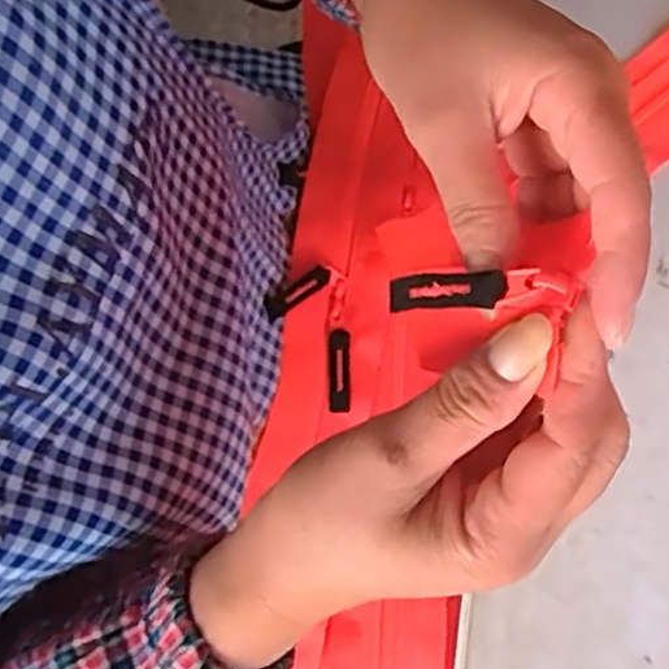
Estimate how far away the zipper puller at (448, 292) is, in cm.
24.2
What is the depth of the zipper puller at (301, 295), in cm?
43.0
